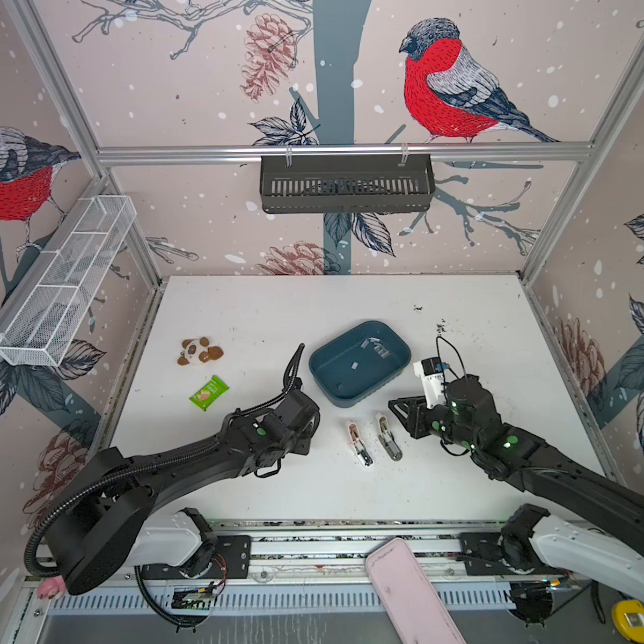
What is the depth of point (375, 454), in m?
0.88
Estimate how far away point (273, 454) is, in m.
0.62
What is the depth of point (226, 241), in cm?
118.0
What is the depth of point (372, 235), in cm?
117.6
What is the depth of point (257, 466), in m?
0.62
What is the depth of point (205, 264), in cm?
124.0
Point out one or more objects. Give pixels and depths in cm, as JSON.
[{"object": "teal plastic tray", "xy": [364, 358], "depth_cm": 104.1}, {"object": "staples strip in tray", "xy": [375, 343], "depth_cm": 106.3}]
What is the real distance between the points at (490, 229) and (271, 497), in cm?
93.7
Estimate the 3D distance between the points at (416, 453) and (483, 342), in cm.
39.0
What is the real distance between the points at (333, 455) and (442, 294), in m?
0.59
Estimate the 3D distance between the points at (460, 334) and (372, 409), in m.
0.35
